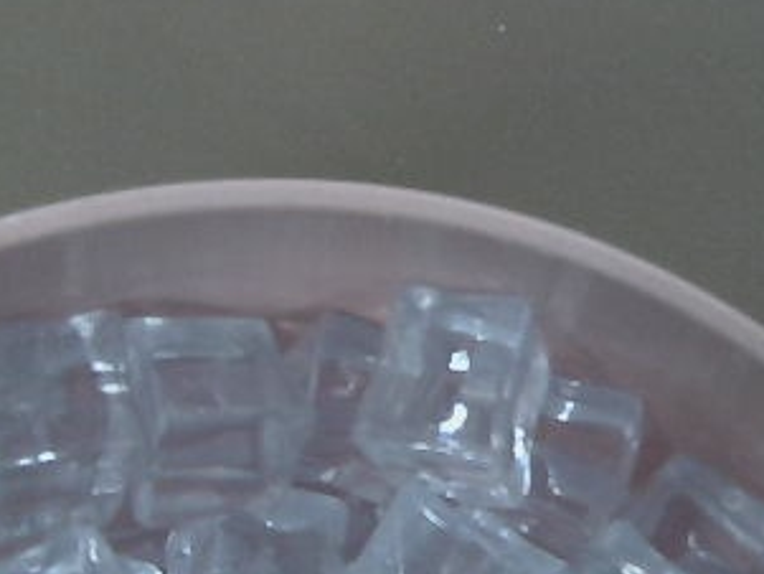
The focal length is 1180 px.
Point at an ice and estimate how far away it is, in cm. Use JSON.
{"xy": [460, 384], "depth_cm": 16.6}
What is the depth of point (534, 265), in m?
0.146
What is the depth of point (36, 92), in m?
0.234
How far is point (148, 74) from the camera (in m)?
0.236
